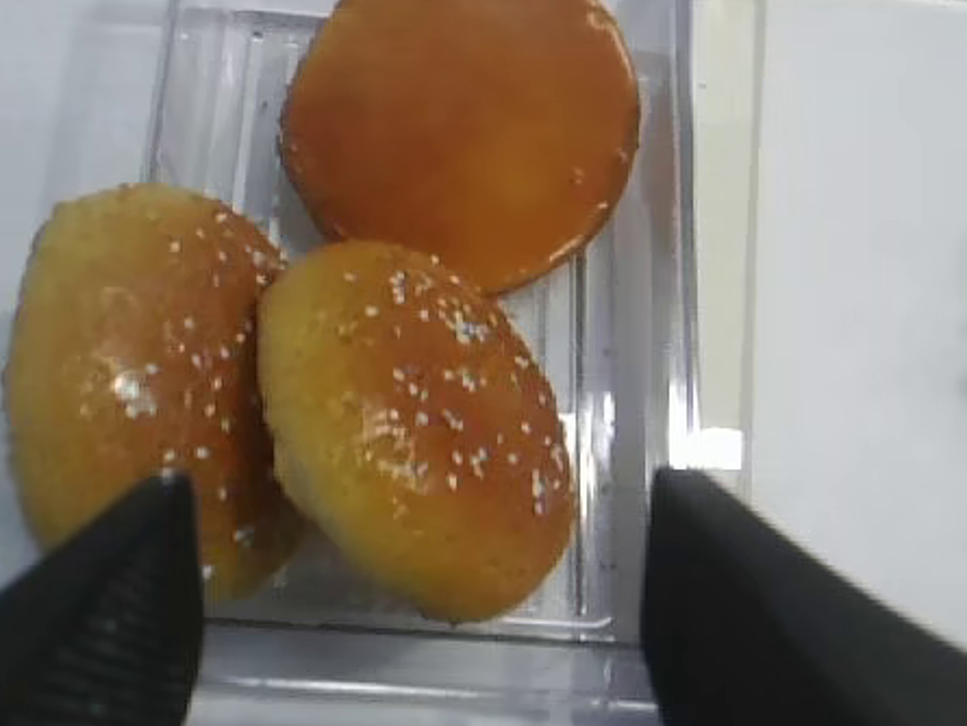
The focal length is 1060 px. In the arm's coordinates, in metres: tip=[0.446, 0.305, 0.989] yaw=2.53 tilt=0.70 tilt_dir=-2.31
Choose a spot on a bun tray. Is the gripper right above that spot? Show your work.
Bun tray: at (603, 522)
Where the gripper would land: (348, 642)
Error right in the image ~ 0.066 m
Error up in the image ~ 0.029 m
Image right, in the arm's axes = (cos(yaw), sin(yaw)) = (cos(2.53), sin(2.53)) = (-0.819, 0.574)
Image up, in the arm's axes = (-sin(yaw), cos(yaw)) = (-0.574, -0.819)
Move = error right * image right + error up * image up = 0.066 * (-0.819, 0.574) + 0.029 * (-0.574, -0.819) = (-0.071, 0.014) m
New position = tip + move = (0.446, 0.305) + (-0.071, 0.014) = (0.375, 0.319) m
Length of the move = sqrt((-0.071)**2 + 0.014**2) = 0.072 m
Lined up (within 0.02 m)? 0.072 >= 0.02, so no
